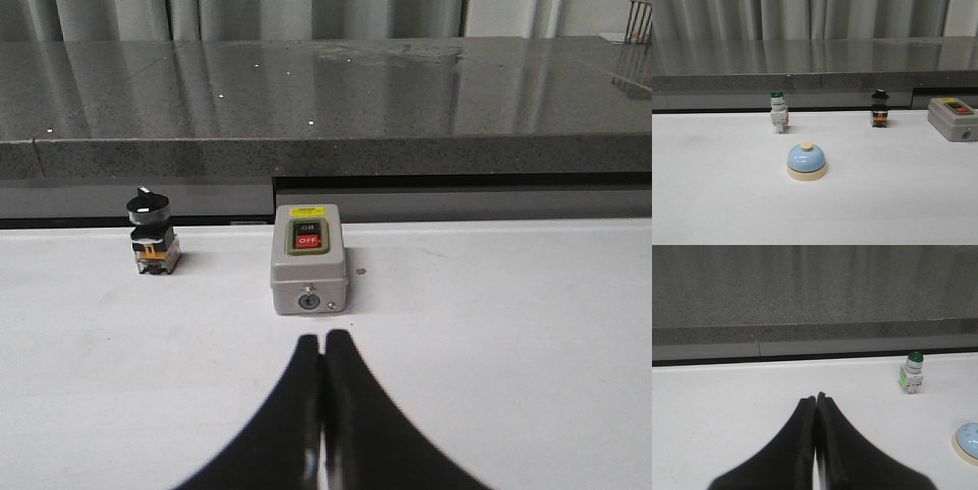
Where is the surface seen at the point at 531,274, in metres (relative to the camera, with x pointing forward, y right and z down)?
(0.440, 0.182, 0.036)

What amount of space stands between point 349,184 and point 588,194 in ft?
0.807

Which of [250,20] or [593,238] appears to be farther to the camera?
[250,20]

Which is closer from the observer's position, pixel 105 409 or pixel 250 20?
pixel 105 409

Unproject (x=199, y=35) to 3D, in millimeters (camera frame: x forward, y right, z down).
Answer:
(1008, -246, -392)

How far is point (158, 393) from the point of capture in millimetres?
329

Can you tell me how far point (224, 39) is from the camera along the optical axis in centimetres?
102.6

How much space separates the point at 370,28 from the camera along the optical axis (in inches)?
40.83

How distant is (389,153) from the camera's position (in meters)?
0.479

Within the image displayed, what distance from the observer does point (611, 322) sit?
1.252 feet

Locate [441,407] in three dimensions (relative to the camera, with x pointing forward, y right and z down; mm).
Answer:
(315, 74, 109)

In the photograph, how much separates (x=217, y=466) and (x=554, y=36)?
113.9 centimetres

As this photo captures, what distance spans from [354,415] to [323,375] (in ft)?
0.046

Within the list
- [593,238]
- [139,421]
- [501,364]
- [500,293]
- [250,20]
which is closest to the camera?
[139,421]

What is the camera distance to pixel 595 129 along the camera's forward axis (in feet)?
1.571

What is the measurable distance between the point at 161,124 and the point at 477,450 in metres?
0.414

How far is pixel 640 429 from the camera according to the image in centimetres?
29.7

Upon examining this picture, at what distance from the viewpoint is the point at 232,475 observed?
6.2 centimetres

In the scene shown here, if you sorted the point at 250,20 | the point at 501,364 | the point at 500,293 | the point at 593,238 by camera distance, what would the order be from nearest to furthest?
the point at 501,364 < the point at 500,293 < the point at 593,238 < the point at 250,20

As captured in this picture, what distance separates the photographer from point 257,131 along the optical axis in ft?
1.611

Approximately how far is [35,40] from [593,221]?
1067mm

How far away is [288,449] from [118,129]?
49.3cm

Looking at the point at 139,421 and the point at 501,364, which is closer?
the point at 139,421
